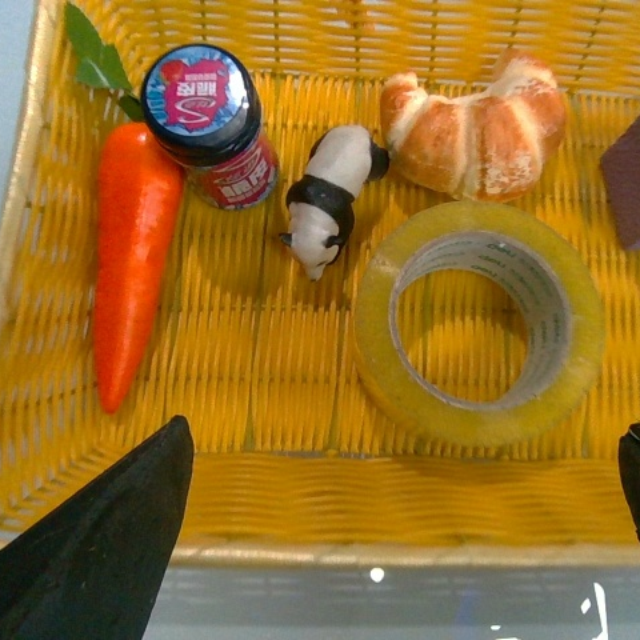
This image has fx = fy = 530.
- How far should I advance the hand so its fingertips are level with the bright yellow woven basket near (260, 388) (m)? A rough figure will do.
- 0.14 metres
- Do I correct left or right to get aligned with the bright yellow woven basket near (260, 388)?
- left
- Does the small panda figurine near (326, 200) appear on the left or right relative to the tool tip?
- left
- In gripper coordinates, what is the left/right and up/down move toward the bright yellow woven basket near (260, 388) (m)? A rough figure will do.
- 0.05 metres left / 0.09 metres down
